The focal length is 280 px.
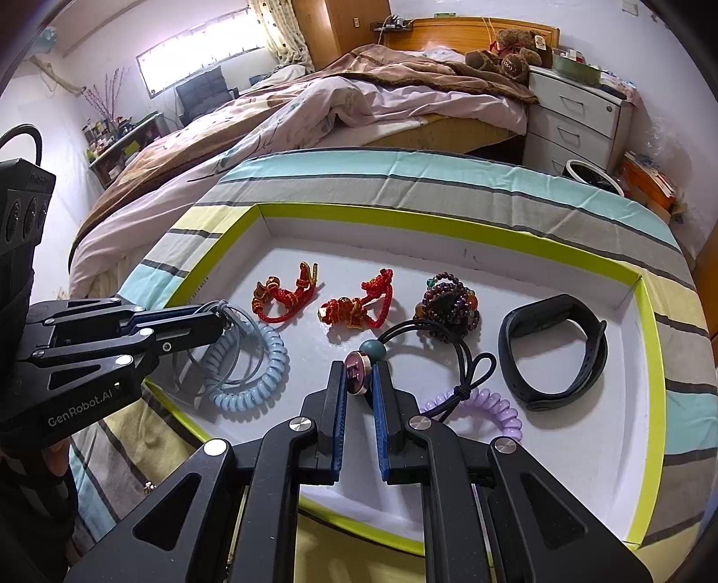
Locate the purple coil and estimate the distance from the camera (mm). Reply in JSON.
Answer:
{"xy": [488, 401], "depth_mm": 107}

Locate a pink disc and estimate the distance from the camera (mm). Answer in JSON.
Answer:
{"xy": [356, 374], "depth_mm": 121}

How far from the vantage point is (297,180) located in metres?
0.271

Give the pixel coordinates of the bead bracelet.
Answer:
(448, 300)

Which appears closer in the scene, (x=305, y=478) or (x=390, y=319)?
(x=305, y=478)

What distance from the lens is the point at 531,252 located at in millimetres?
133

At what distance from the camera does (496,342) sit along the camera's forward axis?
0.424 ft

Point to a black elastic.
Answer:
(466, 367)

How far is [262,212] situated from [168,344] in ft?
0.418

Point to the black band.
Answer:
(557, 350)

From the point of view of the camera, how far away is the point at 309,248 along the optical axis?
0.197 meters

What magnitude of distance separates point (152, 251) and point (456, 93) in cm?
95.6

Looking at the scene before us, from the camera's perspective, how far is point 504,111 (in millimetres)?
697

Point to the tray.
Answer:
[646,358]

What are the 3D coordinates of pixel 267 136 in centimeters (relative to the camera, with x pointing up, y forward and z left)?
(36.5, 51.1, 19.8)

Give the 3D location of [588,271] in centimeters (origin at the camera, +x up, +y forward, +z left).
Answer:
(1.7, 11.9, -13.6)

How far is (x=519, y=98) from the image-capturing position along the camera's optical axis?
2.264 feet

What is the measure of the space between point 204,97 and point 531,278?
2751 mm

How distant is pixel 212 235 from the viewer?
0.242m

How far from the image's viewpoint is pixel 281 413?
12.7 cm

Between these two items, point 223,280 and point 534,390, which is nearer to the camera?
point 534,390

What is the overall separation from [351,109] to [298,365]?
726 millimetres

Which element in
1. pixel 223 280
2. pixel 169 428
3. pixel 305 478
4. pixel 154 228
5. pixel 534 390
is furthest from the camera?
pixel 154 228
